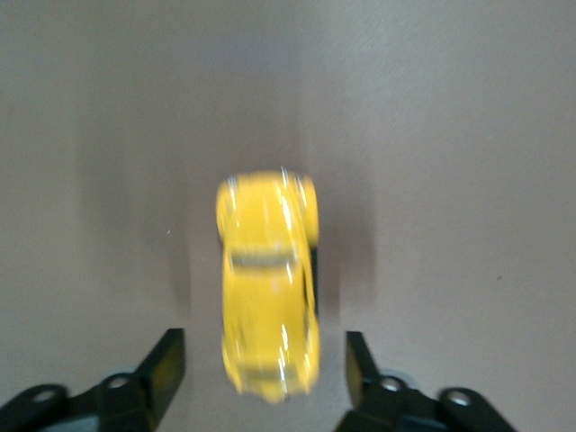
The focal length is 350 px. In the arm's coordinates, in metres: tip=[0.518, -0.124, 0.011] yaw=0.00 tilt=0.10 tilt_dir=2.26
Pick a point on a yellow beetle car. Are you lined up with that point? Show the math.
Yellow beetle car: pixel (266, 211)
Spot straight below the gripper: (267, 344)
Error right in the picture ≈ 0.005 m
Error up in the picture ≈ 0.064 m
Picture right, in the arm's axes = (cos(yaw), sin(yaw)) = (cos(0.00), sin(0.00)) = (1.000, 0.000)
Picture up, in the arm's axes = (-sin(yaw), cos(yaw)) = (0.000, 1.000)
Move = error right × picture right + error up × picture up = 0.005 × (1.000, 0.000) + 0.064 × (0.000, 1.000) = (0.005, 0.064) m
Goal = tip + move = (0.518, -0.124) + (0.005, 0.064) = (0.523, -0.060) m
Length of the move = √(0.005² + 0.064²) = 0.064 m
Lined up (within 0.02 m)? 0.064 ≥ 0.02, so no
